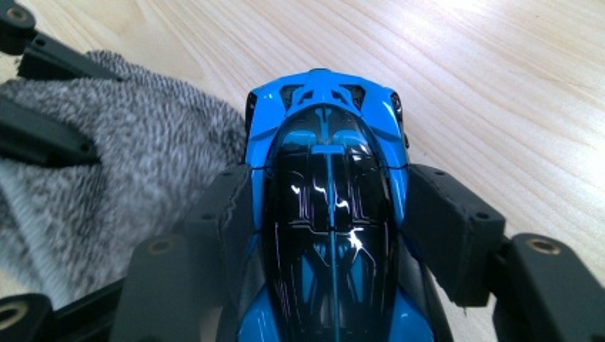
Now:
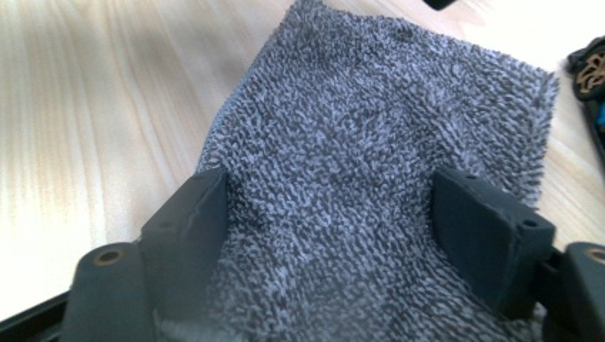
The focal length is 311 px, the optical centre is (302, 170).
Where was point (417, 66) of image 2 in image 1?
hidden
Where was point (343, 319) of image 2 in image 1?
out of view
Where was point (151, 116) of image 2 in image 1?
out of view
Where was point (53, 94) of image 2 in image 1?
out of view
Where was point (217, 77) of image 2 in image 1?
out of view
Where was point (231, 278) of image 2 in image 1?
out of view
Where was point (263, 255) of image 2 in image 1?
out of view
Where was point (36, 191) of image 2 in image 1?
out of view
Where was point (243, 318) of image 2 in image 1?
out of view
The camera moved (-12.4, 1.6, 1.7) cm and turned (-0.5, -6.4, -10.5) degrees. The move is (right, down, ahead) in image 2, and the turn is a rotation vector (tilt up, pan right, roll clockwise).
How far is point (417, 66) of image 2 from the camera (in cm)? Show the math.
Match in image 1: hidden, so can't triangulate
Estimated depth ~ 10.5 cm
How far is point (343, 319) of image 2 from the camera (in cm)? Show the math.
Match in image 1: out of view, so can't triangulate
Estimated depth ~ 7.6 cm
